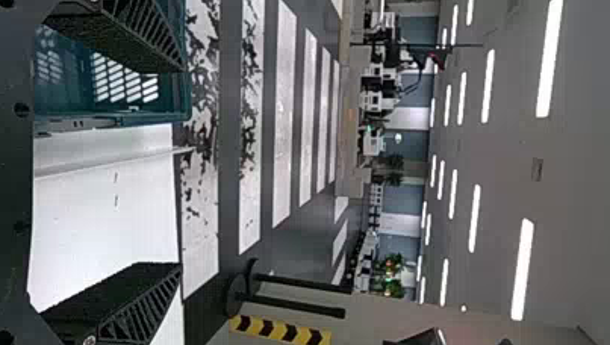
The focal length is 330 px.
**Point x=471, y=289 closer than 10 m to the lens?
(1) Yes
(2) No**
1

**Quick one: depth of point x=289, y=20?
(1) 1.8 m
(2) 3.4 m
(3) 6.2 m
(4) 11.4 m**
2

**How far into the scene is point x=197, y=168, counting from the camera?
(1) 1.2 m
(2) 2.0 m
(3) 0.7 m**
2

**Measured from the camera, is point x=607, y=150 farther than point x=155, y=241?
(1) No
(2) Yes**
2

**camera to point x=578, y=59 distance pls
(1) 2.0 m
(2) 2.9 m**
2

